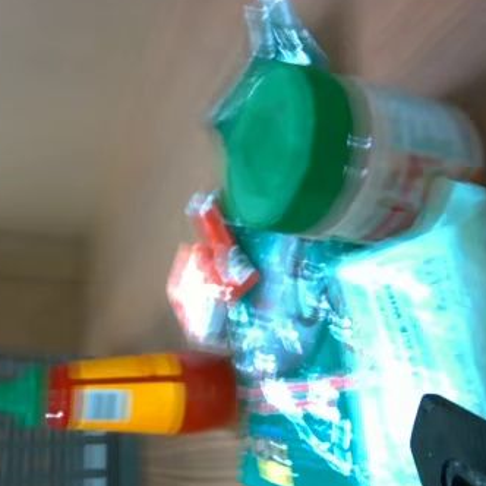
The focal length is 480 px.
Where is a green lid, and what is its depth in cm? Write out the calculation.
Position in the image: (284, 138)
Endpoints: (274, 231), (293, 65)
Apparent size = √((293 − 274)² + (231 − 65)²) = 167 px
True size ≈ 6.1 cm
Distance = focal length × true size / apparent size = 480 × 6.1 / 167 = 17.5 cm
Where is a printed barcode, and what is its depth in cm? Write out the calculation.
Position in the image: (106, 406)
Endpoints: (84, 405), (129, 405)
Apparent size = 129 − 84 = 45 px
True size ≈ 3.0 cm
Distance = focal length × true size / apparent size = 480 × 3.0 / 45 = 32.0 cm
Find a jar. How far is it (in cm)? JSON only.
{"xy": [343, 145], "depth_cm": 16.3}
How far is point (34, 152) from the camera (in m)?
0.856
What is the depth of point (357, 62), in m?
0.265
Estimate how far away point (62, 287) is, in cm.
106.2
